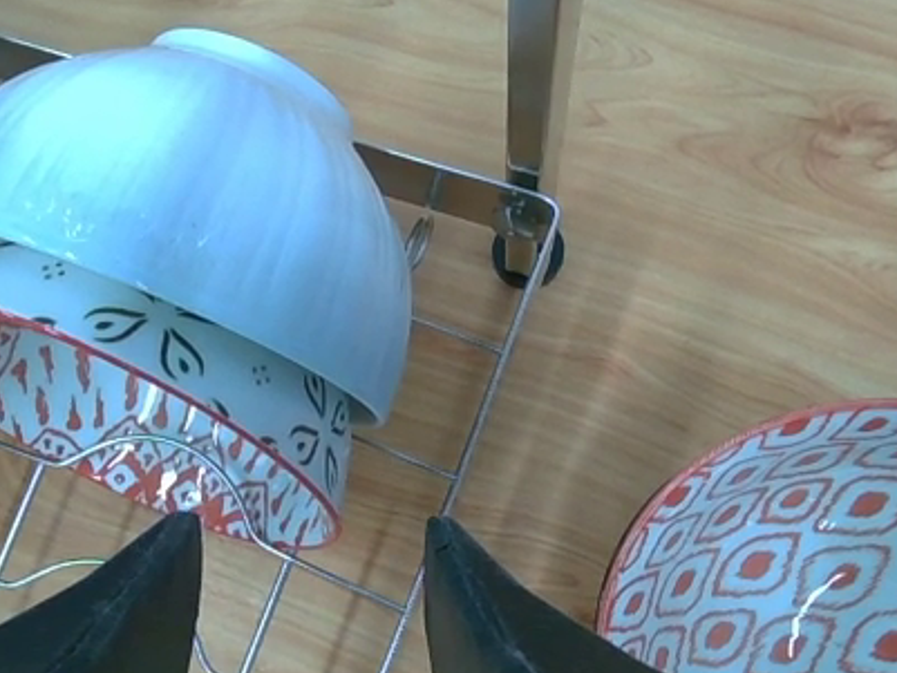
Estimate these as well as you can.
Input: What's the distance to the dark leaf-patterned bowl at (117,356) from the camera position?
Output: about 15.3 cm
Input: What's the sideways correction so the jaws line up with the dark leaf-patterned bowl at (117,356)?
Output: left 3.4 cm
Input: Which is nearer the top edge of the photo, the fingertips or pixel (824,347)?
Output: pixel (824,347)
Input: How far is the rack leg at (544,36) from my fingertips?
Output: about 10.1 cm
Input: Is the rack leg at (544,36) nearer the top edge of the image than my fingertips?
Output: yes
